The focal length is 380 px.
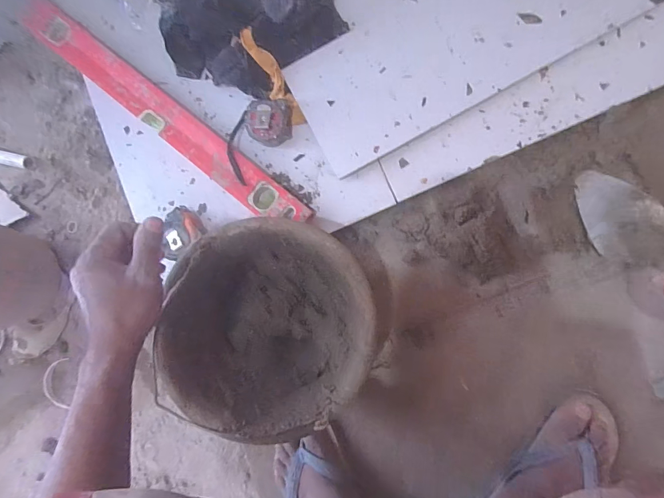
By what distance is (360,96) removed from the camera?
1.869 ft

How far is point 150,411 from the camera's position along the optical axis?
2.212 feet

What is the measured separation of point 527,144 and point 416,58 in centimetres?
20.7

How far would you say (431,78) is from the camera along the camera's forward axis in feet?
1.822

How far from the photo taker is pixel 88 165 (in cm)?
72.7

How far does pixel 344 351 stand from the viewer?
483 mm

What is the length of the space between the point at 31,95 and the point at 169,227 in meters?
0.449

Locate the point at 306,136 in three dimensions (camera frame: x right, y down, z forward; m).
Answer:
(-0.038, -0.174, 0.595)

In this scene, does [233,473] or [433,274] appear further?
[233,473]

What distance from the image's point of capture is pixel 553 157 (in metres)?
0.544

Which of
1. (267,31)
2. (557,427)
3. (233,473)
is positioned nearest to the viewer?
(557,427)

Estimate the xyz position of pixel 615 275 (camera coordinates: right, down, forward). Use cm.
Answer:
(41.0, 3.8, 52.3)

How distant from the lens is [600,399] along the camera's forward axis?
0.515m

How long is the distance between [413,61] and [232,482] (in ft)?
2.377

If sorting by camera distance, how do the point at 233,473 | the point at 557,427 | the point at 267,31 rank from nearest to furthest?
the point at 557,427 < the point at 267,31 < the point at 233,473

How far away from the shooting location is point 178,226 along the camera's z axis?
1.918 feet

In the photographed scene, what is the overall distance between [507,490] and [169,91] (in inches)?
30.40

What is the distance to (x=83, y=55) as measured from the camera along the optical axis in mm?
638

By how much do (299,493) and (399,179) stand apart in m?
0.469

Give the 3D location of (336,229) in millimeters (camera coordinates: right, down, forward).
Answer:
(8, -30, 585)

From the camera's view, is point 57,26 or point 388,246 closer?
point 388,246

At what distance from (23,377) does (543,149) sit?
96.3 centimetres

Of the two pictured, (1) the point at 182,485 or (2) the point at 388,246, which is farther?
(1) the point at 182,485
